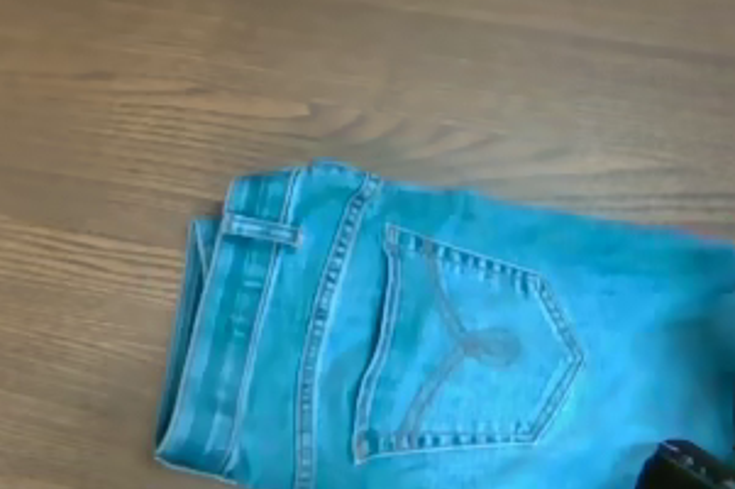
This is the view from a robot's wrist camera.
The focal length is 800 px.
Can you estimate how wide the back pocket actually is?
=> Approximately 127 millimeters
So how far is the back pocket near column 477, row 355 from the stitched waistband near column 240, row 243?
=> Approximately 170 millimeters
